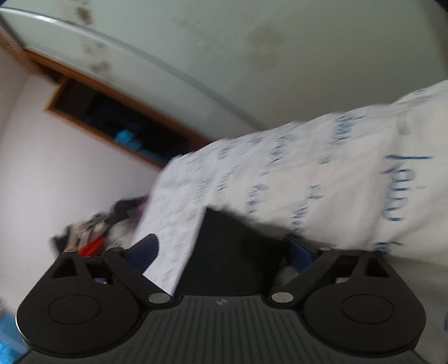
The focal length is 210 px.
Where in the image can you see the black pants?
[231, 247]

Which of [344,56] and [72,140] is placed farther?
[72,140]

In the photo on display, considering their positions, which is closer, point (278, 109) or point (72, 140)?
point (278, 109)

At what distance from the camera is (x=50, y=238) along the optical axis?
2036 mm

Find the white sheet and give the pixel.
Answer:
(308,179)

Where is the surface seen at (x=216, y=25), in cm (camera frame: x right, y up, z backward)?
(-1.5, 35.7, -35.4)

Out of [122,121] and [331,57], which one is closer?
[331,57]

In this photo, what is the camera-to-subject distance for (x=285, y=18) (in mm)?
266

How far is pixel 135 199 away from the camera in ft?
7.439

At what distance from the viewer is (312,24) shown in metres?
0.249

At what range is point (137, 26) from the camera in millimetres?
437

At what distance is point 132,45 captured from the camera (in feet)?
1.832

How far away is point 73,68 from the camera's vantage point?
106.6 cm

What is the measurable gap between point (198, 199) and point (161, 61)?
0.622 m

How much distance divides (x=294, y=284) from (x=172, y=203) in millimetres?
329

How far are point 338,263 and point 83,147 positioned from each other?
2.778 meters

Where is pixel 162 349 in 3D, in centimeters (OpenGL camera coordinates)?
(-1.5, -3.9, -3.9)

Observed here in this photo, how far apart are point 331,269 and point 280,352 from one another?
46 millimetres

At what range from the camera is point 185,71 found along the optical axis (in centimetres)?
63.9
